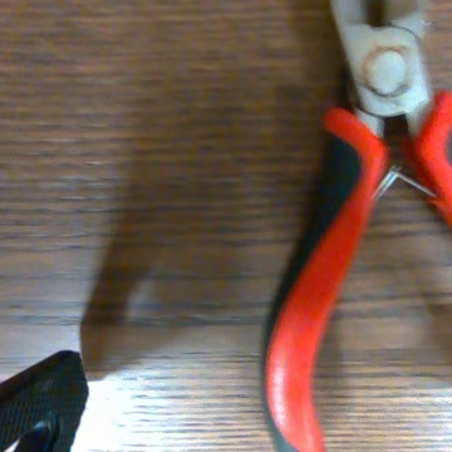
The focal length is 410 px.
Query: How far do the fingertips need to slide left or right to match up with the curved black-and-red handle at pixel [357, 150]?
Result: 1.6 cm right
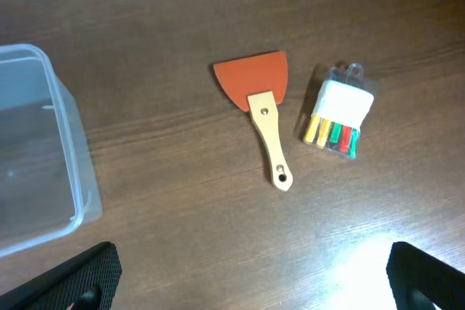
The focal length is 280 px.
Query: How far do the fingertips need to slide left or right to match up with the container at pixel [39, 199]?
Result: 25.6 cm left
